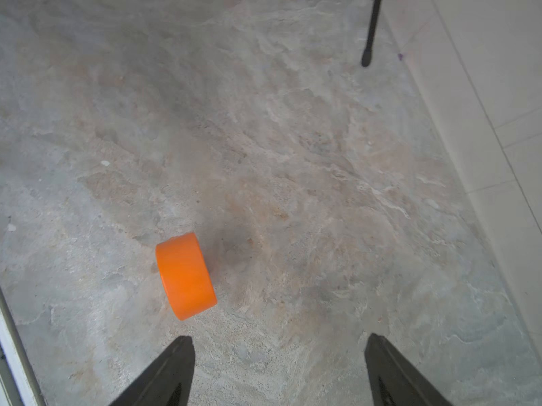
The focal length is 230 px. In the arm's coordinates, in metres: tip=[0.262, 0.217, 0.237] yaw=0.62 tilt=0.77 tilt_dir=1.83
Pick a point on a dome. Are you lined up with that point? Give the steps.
Dome: pixel (185, 276)
Going straight down, the gripper lands at: (224, 298)
Gap right in the image ≈ -0.045 m
Gap up in the image ≈ 0.026 m
Image right, in the arm's axes = (cos(yaw), sin(yaw)) = (cos(0.62), sin(0.62)) = (0.814, 0.581)
Image up, in the arm's axes = (-sin(yaw), cos(yaw)) = (-0.581, 0.814)
Move = gap right * image right + gap up * image up = -0.045 * (0.814, 0.581) + 0.026 * (-0.581, 0.814) = (-0.052, -0.005) m
Goal = tip + move = (0.262, 0.217) + (-0.052, -0.005) = (0.210, 0.212) m
Distance to move = sqrt((-0.052)^2 + (-0.005)^2) = 0.052 m
Lined up (within 0.02 m)? 0.052 >= 0.02, so no
